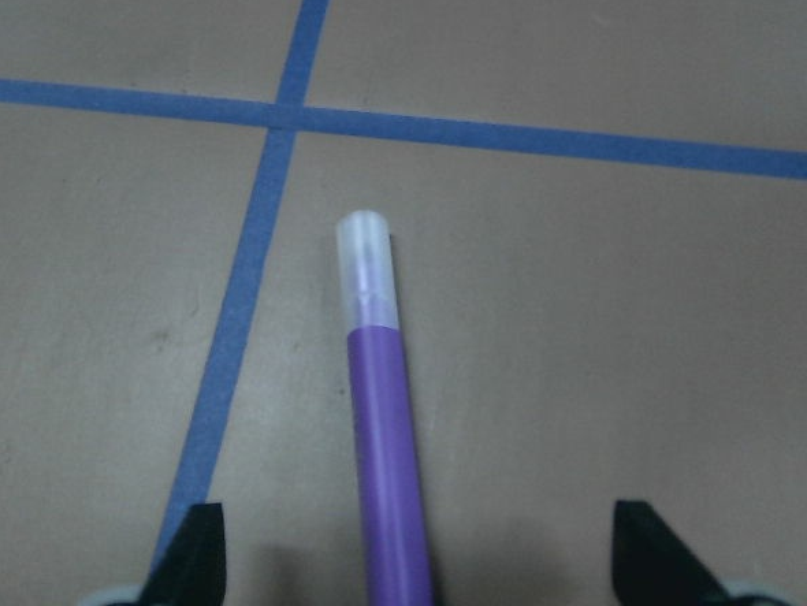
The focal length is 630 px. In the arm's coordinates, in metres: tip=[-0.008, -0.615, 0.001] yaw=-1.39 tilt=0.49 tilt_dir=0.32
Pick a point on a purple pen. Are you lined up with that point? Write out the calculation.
Purple pen: pixel (394, 538)
Going straight down, the gripper lands at: (421, 507)
Error right in the image ≈ -0.007 m
Error up in the image ≈ -0.008 m
Image right, in the arm's axes = (cos(yaw), sin(yaw)) = (cos(-1.39), sin(-1.39)) = (0.180, -0.984)
Image up, in the arm's axes = (-sin(yaw), cos(yaw)) = (0.984, 0.180)
Move = error right × image right + error up × image up = -0.007 × (0.180, -0.984) + (-0.008) × (0.984, 0.180) = (-0.009, 0.005) m
New position = tip + move = (-0.008, -0.615) + (-0.009, 0.005) = (-0.017, -0.610) m
Distance to move = √((-0.009)² + 0.005²) = 0.010 m
Lined up (within 0.02 m)? 0.010 < 0.02, so yes
